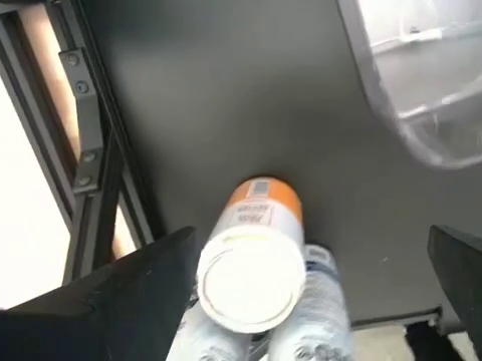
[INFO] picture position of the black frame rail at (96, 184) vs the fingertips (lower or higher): Higher
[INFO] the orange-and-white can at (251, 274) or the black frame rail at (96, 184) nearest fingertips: The orange-and-white can
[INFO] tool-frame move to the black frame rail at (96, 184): Left: 14.5 cm, down: 2.4 cm, forward: 12.2 cm
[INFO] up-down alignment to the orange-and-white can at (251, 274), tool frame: Down: 5.8 cm
